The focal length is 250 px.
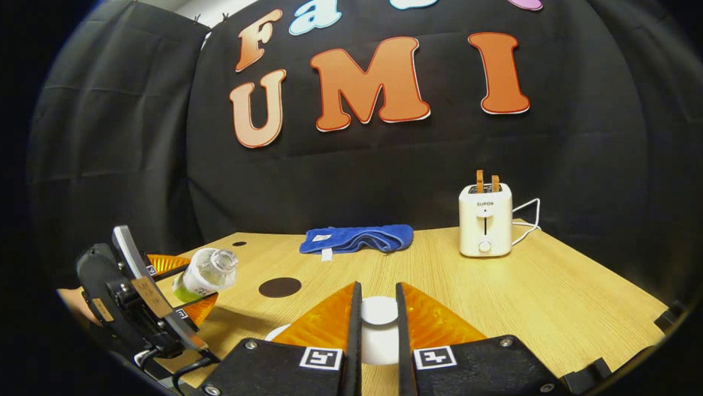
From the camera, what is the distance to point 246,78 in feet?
2.65

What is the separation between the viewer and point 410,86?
0.58 m

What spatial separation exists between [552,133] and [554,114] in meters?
0.06

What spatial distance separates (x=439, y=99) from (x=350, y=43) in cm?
37.2

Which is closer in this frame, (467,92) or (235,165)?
(467,92)

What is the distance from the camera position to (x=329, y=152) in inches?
28.19

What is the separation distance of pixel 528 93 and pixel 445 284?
1.862ft

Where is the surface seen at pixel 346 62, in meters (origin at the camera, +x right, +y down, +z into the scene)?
(-0.026, -0.477, 0.637)

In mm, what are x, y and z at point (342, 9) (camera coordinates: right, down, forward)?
(-58, -778, 615)

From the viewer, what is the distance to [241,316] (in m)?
0.33

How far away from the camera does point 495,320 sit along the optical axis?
0.23 m

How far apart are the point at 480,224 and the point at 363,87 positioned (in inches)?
20.79

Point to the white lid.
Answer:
(380,313)

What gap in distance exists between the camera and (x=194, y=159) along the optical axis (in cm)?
95.0

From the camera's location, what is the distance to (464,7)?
0.45 m

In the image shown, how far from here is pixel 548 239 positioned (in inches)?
15.80

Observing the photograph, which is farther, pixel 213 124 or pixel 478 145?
pixel 213 124

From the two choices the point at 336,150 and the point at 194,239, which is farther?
the point at 194,239
